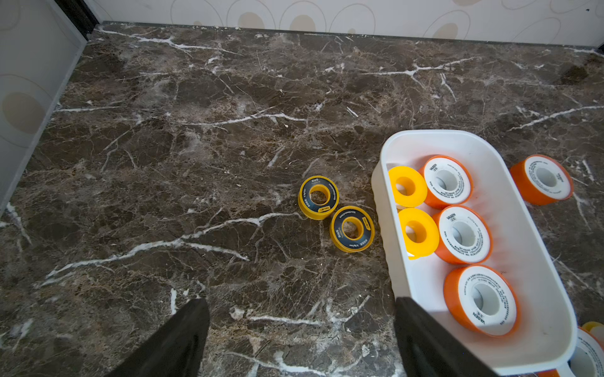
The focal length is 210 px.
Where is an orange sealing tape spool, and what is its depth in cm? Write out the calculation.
Location: (481, 300)
Endpoints: (449, 310), (514, 293)
Apparent size = sqrt((514 - 449)^2 + (310 - 293)^2) = 67 px
True size: about 7.7 cm
Depth = focal length * true size / apparent size = 210 * 7.7 / 67 = 24.1 cm
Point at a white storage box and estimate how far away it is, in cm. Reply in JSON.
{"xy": [535, 348], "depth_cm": 20.9}
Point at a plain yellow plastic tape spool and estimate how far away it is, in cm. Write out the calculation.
Location: (403, 176)
Endpoints: (404, 166), (414, 207)
Apparent size = sqrt((414 - 404)^2 + (207 - 166)^2) = 42 px
True size: about 5.5 cm
Depth = focal length * true size / apparent size = 210 * 5.5 / 42 = 27.5 cm
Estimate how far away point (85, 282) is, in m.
0.244
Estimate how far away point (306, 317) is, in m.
0.247
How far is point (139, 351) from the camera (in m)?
0.067
